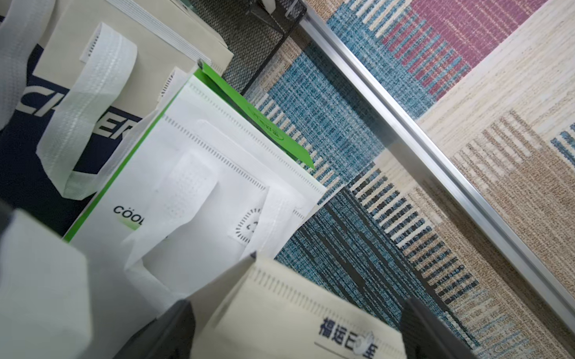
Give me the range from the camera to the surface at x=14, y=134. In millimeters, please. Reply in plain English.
From where the picture was taken, the surface at x=14, y=134 is about 184 millimeters away.

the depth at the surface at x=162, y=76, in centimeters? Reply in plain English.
The estimated depth of the surface at x=162, y=76 from the camera is 22.5 centimeters.

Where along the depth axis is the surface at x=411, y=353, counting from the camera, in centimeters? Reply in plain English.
The surface at x=411, y=353 appears at a camera distance of 9.0 centimeters.

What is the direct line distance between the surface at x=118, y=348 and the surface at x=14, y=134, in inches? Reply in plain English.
distance from the surface at x=118, y=348 to the surface at x=14, y=134 is roughly 6.4 inches

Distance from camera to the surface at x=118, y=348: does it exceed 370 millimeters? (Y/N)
N

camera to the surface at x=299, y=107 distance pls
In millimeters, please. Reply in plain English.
The camera sees the surface at x=299, y=107 at a depth of 471 millimeters.

